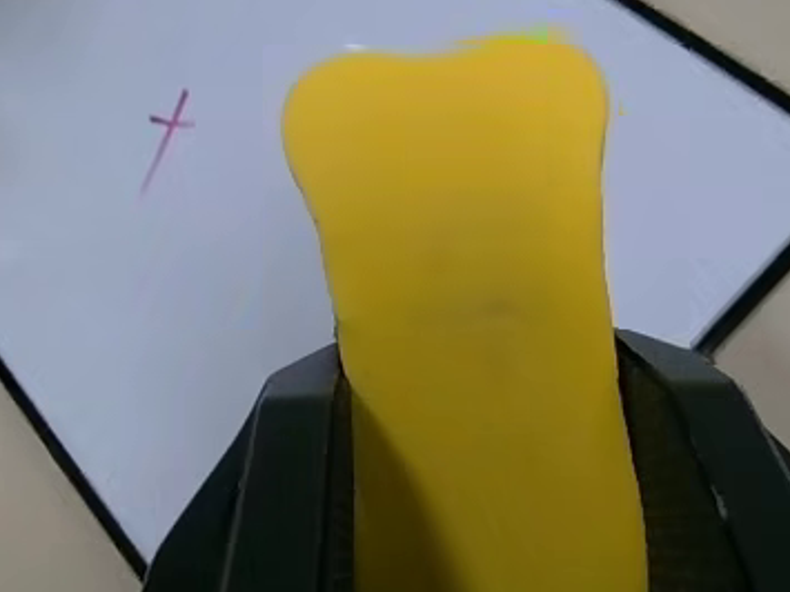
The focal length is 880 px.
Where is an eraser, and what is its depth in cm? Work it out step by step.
Position in the image: (475, 339)
Opposite edges: (342, 361), (612, 330)
Size in pixels = √((612 - 342)² + (361 - 330)²) = 272 px
Physical size ≈ 2.7 cm
Depth = focal length × physical size / size in pixels = 880 × 2.7 / 272 = 8.7 cm
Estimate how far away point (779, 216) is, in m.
0.195
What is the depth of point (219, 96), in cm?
25.6
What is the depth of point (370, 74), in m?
0.094
